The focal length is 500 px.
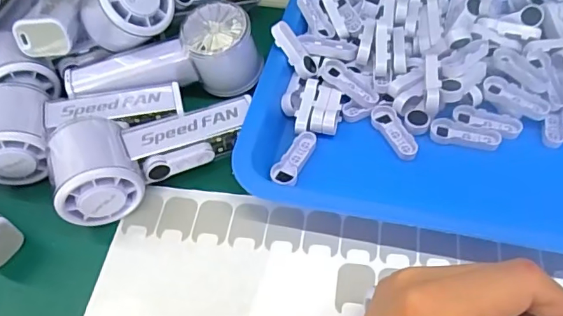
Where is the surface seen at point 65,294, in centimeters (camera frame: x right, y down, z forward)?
(-14.6, 9.3, 34.1)

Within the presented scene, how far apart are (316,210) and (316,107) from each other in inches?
3.19

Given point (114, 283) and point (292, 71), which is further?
point (292, 71)

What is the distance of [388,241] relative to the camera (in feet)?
1.107

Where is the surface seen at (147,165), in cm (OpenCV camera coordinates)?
(-9.4, 0.5, 35.2)

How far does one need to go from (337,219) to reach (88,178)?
0.169m

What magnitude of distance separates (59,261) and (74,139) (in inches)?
3.43

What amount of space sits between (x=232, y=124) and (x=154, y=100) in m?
0.068

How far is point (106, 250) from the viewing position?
35.7 cm

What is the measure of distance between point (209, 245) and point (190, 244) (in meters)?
0.014

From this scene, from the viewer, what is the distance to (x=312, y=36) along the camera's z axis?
0.415 meters

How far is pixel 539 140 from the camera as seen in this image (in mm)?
367

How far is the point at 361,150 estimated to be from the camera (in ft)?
1.250

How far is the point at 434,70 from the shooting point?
37.5 cm

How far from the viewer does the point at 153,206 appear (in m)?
0.369

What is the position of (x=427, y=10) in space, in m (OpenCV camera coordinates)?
(0.122, -0.124, 0.414)

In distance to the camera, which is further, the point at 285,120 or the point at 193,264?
the point at 285,120

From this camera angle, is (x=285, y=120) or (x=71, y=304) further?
(x=285, y=120)

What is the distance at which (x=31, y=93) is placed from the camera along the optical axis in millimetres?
387

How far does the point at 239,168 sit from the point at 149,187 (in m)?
0.078

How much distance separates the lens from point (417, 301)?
0.605ft
